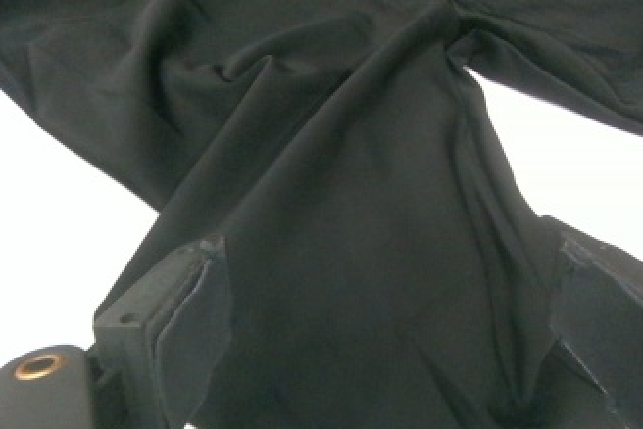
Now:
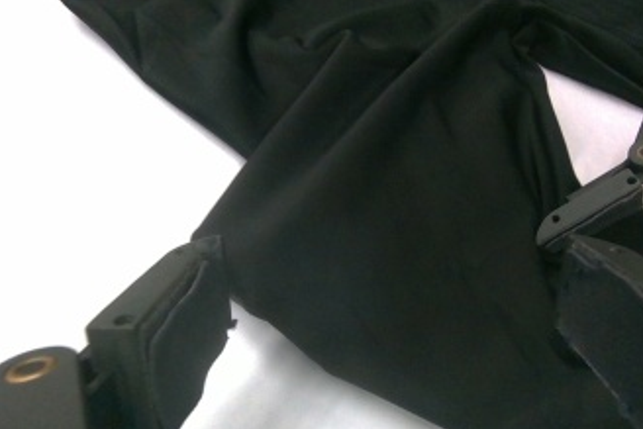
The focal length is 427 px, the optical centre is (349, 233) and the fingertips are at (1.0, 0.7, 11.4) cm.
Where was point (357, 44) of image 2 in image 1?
[281, 69]
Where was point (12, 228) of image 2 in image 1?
out of view
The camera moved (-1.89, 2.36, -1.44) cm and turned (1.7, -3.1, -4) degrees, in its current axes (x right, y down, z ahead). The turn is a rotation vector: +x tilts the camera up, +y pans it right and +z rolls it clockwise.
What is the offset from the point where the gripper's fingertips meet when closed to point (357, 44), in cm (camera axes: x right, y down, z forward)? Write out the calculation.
In image 1: (281, 69)
Lens distortion: small
Without the rotation = (281, 69) rotated by (-1.7, 3.1, 4) degrees = (316, 81)
Disparity in x = 316 - 357 = -41 px
Pixels from centre = 316 - 349 = -33 px
Depth = (focal length * move right - pixels from centre * move ahead) / disparity = (427 * (-1.89) - (-33) * (-1.44)) / (-41) = (-807.03 - 47.52) / (-41) = -854.55 / (-41) = 20.8 cm
Right of the camera = (x - centre x) * depth / focal length = (357 - 349) * 20.8 / 427 = 0.4 cm
Down from the camera = (y - centre y) * depth / focal length = (44 - 233) * 20.8 / 427 = -9.2 cm
Offset = (right, down, depth) - fingertips = (0.4, -9.2, 20.8) - (1.0, 0.7, 11.4) = (-0.6, -9.9, 9.4) cm
Between the fingers? no
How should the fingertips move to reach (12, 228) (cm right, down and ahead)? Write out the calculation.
In image 1: out of view, so can't triangulate
Depth: about 15.1 cm
Right of the camera = (x - centre x) * depth / focal length = (12 - 349) * 15.1 / 427 = -11.9 cm
Down from the camera = (y - centre y) * depth / focal length = (228 - 233) * 15.1 / 427 = -0.2 cm
Offset = (right, down, depth) - fingertips = (-11.9, -0.2, 15.1) - (1.0, 0.7, 11.4) = (-12.9, -0.9, 3.7) cm
Between the fingers? no
